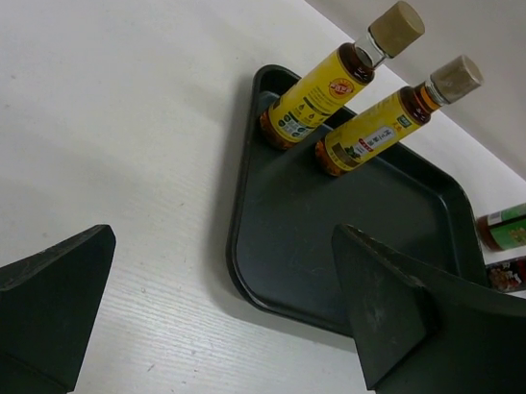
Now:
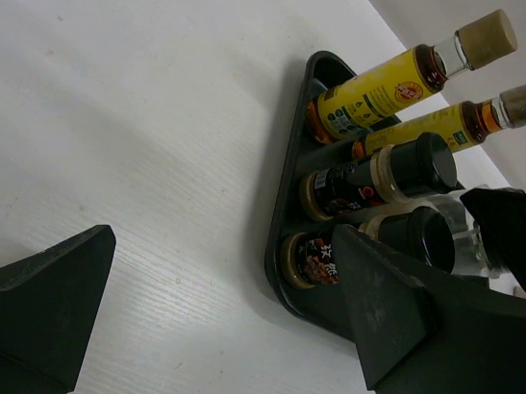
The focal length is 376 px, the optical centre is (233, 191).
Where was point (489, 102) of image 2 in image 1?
[423, 84]
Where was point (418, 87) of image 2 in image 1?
[348, 82]
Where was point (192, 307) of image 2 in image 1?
[160, 313]
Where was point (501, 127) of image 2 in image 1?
[439, 105]
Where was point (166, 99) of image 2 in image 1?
[118, 130]
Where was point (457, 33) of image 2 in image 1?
[369, 29]
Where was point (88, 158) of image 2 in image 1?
[48, 190]
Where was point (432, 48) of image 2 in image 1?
[353, 45]
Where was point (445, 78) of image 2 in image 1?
[372, 69]
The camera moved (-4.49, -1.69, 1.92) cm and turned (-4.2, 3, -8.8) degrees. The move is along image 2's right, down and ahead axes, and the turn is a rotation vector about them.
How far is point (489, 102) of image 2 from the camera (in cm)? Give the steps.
Same point in image 1: (423, 84)
Lens distortion: small
With the camera's turn undone = (423, 84) rotated by (4.2, -3, 8.8) degrees = (419, 86)
Shift in x = 419 - 489 = -70 px
Pixels from centre = 419 - 233 = 186 px
Depth = (focal length * move right - pixels from centre * move ahead) / shift = (376 * (-4.49) - 186 * 1.92) / (-70) = (-1688.24 - 357.12) / (-70) = -2045.36 / (-70) = 29.2 cm
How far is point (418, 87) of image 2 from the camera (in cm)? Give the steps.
Same point in image 1: (348, 82)
Lens distortion: small
With the camera's turn undone = (348, 82) rotated by (4.2, -3, 8.8) degrees = (347, 71)
Shift in x = 347 - 418 = -71 px
Pixels from centre = 347 - 233 = 114 px
Depth = (focal length * move right - pixels from centre * move ahead) / shift = (376 * (-4.49) - 114 * 1.92) / (-71) = (-1688.24 - 218.88) / (-71) = -1907.12 / (-71) = 26.9 cm
